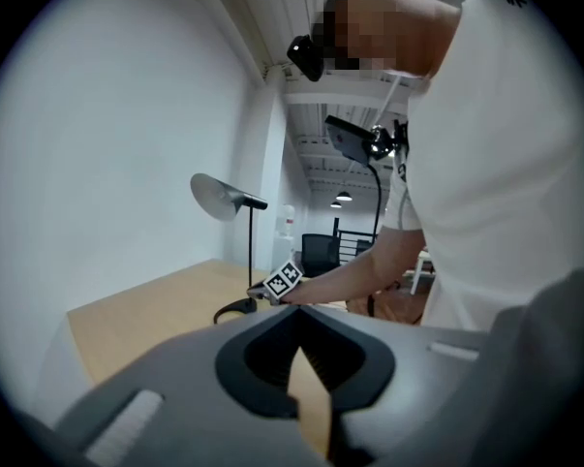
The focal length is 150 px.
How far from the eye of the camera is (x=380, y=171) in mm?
3246

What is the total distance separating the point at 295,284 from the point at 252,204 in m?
0.29

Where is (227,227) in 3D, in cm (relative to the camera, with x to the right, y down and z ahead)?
(-55.4, -5.5, 118.3)

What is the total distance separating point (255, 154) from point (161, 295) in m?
1.23

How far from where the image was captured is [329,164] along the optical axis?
3745 mm

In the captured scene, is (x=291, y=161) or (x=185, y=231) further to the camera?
(x=291, y=161)

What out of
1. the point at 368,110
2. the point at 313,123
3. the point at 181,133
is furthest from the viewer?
the point at 313,123

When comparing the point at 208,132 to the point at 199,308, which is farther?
the point at 208,132

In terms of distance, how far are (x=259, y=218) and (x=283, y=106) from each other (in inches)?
52.70

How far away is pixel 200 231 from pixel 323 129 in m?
2.72

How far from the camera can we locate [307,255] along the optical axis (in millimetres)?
1537

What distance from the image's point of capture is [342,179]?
3862mm

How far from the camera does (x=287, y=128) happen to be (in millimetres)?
2069

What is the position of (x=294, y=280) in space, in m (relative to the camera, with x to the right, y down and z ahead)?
(0.009, 0.147, 0.442)

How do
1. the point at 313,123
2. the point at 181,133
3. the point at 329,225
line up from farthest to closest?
the point at 329,225 > the point at 313,123 > the point at 181,133

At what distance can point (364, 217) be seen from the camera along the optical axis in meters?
3.93

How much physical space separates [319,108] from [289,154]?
1050 millimetres

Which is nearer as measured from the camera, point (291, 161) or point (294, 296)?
point (294, 296)

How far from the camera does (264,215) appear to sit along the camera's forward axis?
1.37m

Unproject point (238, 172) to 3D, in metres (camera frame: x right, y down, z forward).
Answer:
(-0.480, -0.551, 1.223)

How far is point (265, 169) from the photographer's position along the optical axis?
1243 millimetres

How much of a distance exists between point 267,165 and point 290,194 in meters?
1.82

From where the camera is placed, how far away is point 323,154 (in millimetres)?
2949
